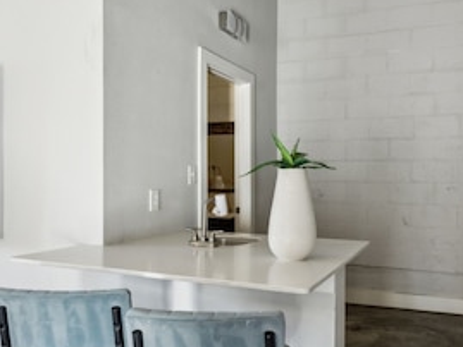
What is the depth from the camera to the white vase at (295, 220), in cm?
151.5
